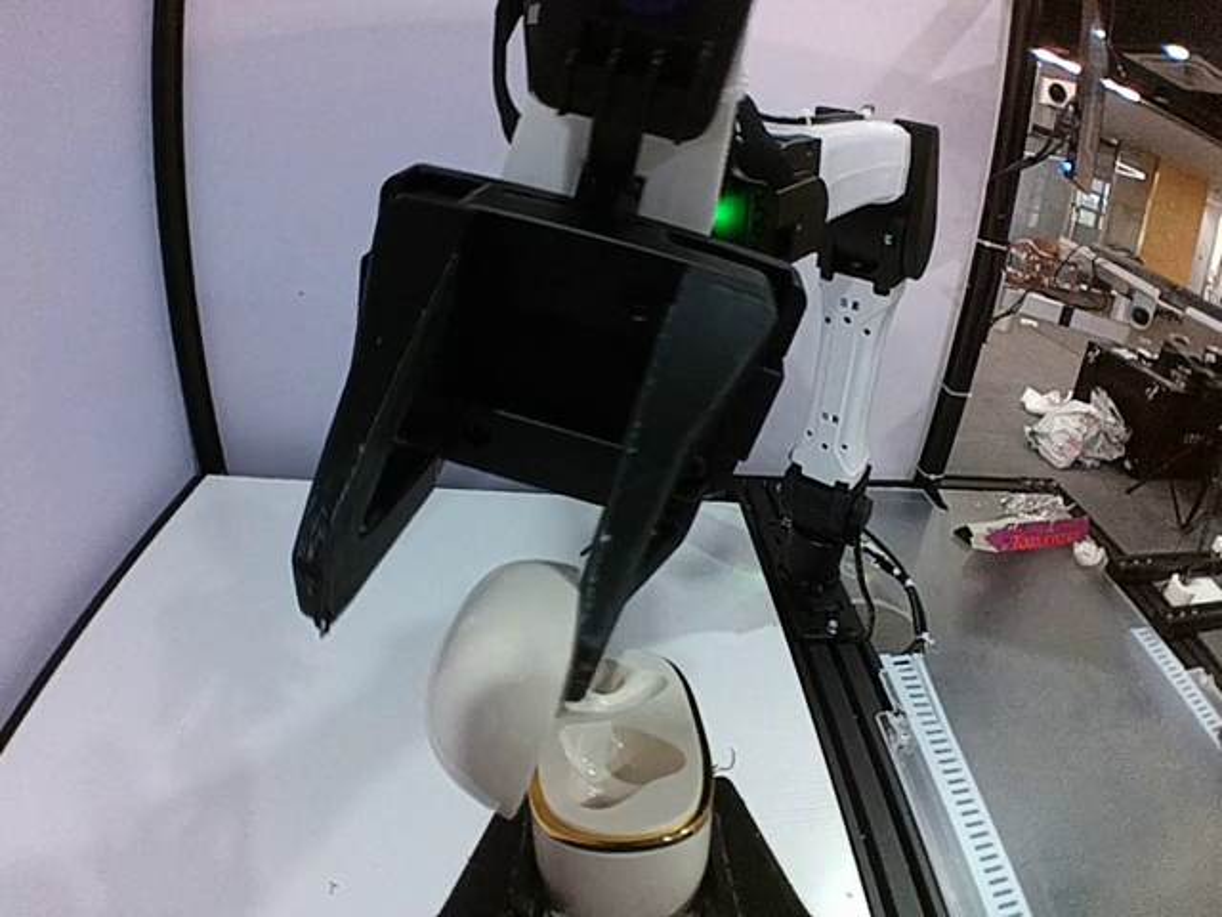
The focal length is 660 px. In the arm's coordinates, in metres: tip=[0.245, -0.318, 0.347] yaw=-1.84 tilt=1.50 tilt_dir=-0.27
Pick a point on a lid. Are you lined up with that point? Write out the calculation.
Lid: at (499, 677)
Spot straight below the gripper: (613, 809)
Offset right in the picture ~ -0.014 m
Offset up in the picture ~ -0.001 m
Picture right, in the arm's axes = (cos(yaw), sin(yaw)) = (cos(-1.84), sin(-1.84)) = (-0.266, -0.964)
Picture up, in the arm's axes = (-sin(yaw), cos(yaw)) = (0.964, -0.266)
Move = offset right * picture right + offset up * picture up = -0.014 * (-0.266, -0.964) + (-0.001) * (0.964, -0.266) = (0.003, 0.014) m
Goal = tip + move = (0.245, -0.318) + (0.003, 0.014) = (0.248, -0.304) m
Length of the move = sqrt(0.003**2 + 0.014**2) = 0.014 m
Lined up (within 0.02 m)? 0.014 < 0.02, so yes
